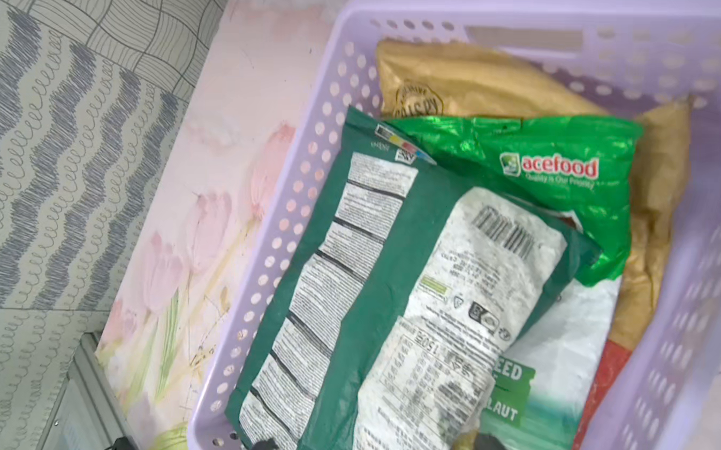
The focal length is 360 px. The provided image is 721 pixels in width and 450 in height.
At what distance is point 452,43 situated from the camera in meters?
0.241

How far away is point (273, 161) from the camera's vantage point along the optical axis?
41.3cm

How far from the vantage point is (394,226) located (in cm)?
23.7

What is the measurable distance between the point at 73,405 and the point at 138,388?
18.6 centimetres

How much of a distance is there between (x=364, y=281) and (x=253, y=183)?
0.782 feet

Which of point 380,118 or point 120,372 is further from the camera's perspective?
point 120,372

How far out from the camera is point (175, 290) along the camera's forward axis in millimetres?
470

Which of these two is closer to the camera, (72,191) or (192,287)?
(192,287)

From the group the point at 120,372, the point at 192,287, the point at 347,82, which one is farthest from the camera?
the point at 120,372

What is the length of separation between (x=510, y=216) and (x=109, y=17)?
0.559m

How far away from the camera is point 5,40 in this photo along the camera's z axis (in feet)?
1.423

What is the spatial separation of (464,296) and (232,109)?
40.1 centimetres

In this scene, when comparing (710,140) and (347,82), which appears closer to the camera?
(710,140)

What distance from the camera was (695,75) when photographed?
6.87 inches

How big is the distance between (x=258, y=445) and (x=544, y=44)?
0.226 meters

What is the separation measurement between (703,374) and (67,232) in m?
0.682

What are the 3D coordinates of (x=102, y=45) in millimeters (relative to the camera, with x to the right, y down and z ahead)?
(-336, -217, 498)

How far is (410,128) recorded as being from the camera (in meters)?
0.264

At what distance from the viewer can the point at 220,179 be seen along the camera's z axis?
0.464 metres

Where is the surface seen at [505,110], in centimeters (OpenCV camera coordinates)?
(8.9, -6.5, 22.3)

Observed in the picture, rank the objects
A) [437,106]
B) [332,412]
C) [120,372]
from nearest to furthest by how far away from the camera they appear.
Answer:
[332,412] → [437,106] → [120,372]

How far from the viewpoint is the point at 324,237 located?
0.914 ft

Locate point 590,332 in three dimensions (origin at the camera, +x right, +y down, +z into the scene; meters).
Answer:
(0.124, 0.054, 0.187)
